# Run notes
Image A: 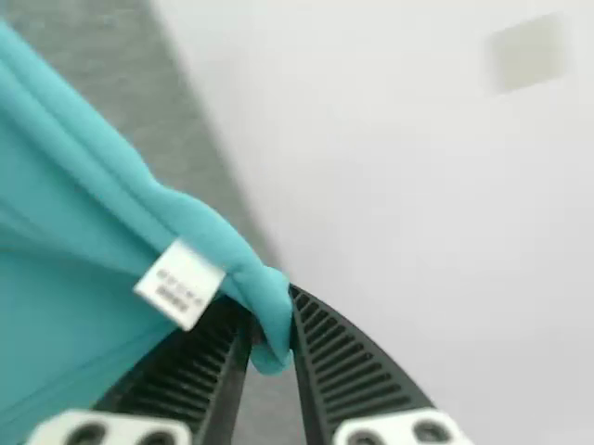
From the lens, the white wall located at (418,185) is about 50 centimeters away.
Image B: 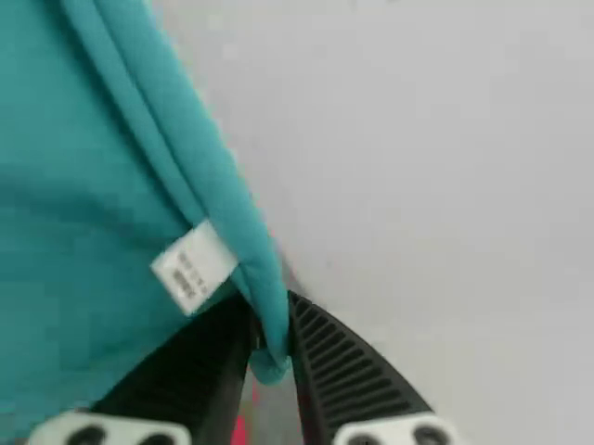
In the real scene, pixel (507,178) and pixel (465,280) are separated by 19 centimeters, point to point.
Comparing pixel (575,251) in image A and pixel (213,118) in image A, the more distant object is pixel (213,118) in image A.
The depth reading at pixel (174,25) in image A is 52 centimeters.
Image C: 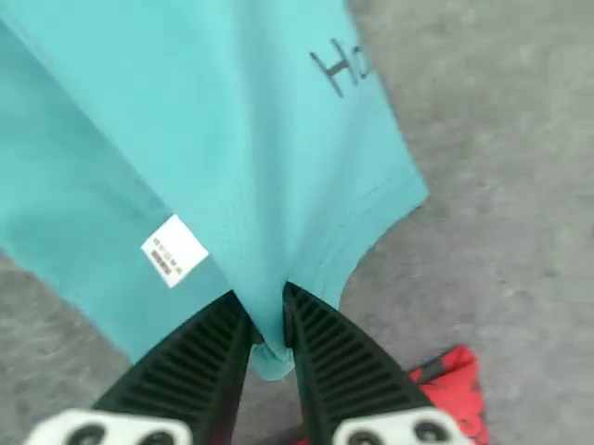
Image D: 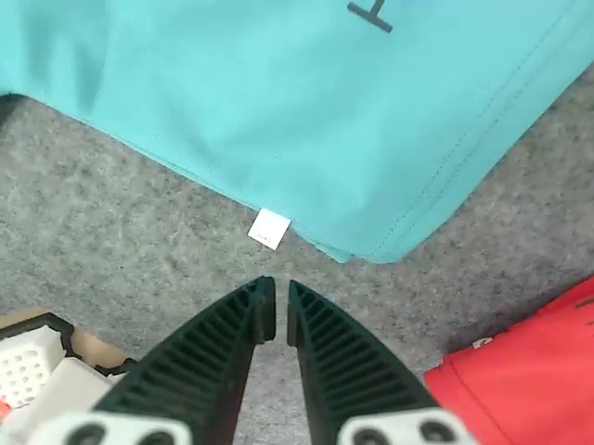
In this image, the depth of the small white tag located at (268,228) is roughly 20 centimeters.
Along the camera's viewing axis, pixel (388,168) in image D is 18 centimeters out.
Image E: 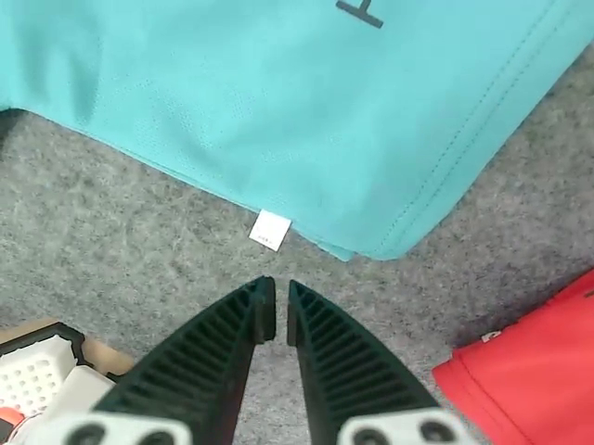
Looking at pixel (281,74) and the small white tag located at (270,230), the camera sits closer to pixel (281,74).
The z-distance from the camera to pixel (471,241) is 20 centimeters.
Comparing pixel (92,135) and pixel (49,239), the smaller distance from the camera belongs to pixel (92,135).
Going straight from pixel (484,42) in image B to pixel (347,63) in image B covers 14 centimeters.
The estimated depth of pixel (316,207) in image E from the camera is 19 centimeters.
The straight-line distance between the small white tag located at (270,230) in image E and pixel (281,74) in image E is 7 centimeters.
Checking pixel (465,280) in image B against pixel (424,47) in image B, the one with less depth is pixel (424,47) in image B.
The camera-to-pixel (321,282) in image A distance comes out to 62 centimeters.
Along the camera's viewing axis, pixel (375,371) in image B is 9 centimeters out.
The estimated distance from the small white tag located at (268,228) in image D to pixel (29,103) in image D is 12 centimeters.
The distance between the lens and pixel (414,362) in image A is 62 centimeters.
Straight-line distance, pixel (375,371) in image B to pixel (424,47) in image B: 44 centimeters.
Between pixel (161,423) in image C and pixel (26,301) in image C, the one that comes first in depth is pixel (161,423) in image C.
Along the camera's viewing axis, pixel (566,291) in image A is 48 centimeters out.
